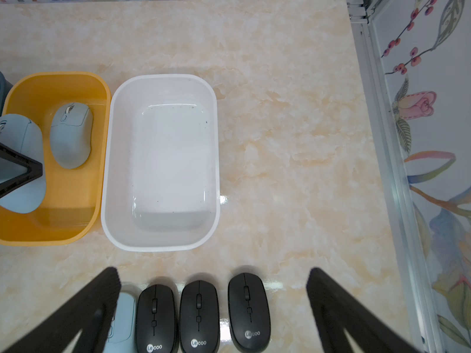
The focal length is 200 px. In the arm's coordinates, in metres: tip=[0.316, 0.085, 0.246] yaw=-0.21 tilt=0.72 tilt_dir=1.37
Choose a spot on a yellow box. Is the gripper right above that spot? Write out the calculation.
Yellow box: at (65, 216)
Going straight down, the gripper lands at: (214, 242)
Gap right in the image ≈ -0.249 m
Gap up in the image ≈ 0.036 m
Image right, in the arm's axes = (cos(yaw), sin(yaw)) = (cos(-0.21), sin(-0.21)) = (0.978, -0.208)
Image up, in the arm's axes = (-sin(yaw), cos(yaw)) = (0.208, 0.978)
Move = gap right × image right + gap up × image up = -0.249 × (0.978, -0.208) + 0.036 × (0.208, 0.978) = (-0.236, 0.087) m
Target = tip + move = (0.316, 0.085) + (-0.236, 0.087) = (0.080, 0.172) m
Length of the move = √((-0.236)² + 0.087²) = 0.252 m
Lined up (within 0.02 m)? 0.252 ≥ 0.02, so no
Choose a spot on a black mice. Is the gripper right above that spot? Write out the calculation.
Black mice: at (199, 320)
Going straight down, the gripper lands at: (214, 242)
Gap right in the image ≈ -0.020 m
Gap up in the image ≈ -0.094 m
Image right, in the arm's axes = (cos(yaw), sin(yaw)) = (cos(-0.21), sin(-0.21)) = (0.978, -0.208)
Image up, in the arm's axes = (-sin(yaw), cos(yaw)) = (0.208, 0.978)
Move = gap right × image right + gap up × image up = -0.020 × (0.978, -0.208) + (-0.094) × (0.208, 0.978) = (-0.039, -0.088) m
Target = tip + move = (0.316, 0.085) + (-0.039, -0.088) = (0.277, -0.003) m
Length of the move = √((-0.039)² + (-0.088)²) = 0.096 m
Lined up (within 0.02 m)? 0.096 ≥ 0.02, so no
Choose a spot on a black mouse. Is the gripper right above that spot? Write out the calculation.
Black mouse: at (155, 321)
Going straight down, the gripper lands at: (214, 242)
Gap right in the image ≈ -0.080 m
Gap up in the image ≈ -0.097 m
Image right, in the arm's axes = (cos(yaw), sin(yaw)) = (cos(-0.21), sin(-0.21)) = (0.978, -0.208)
Image up, in the arm's axes = (-sin(yaw), cos(yaw)) = (0.208, 0.978)
Move = gap right × image right + gap up × image up = -0.080 × (0.978, -0.208) + (-0.097) × (0.208, 0.978) = (-0.098, -0.078) m
Target = tip + move = (0.316, 0.085) + (-0.098, -0.078) = (0.218, 0.007) m
Length of the move = √((-0.098)² + (-0.078)²) = 0.125 m
Lined up (within 0.02 m)? 0.125 ≥ 0.02, so no
